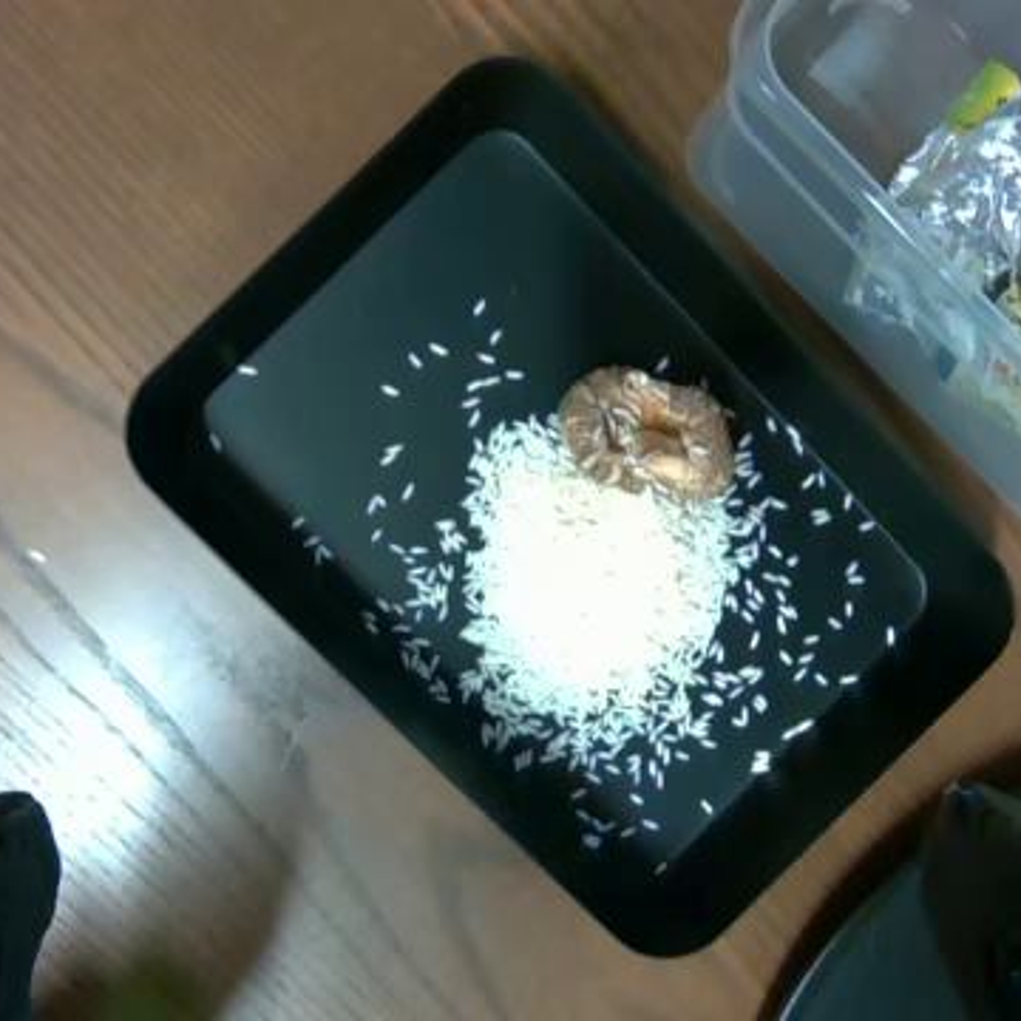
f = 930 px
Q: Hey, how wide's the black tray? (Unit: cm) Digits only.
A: 19.6
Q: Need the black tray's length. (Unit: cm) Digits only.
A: 27.9
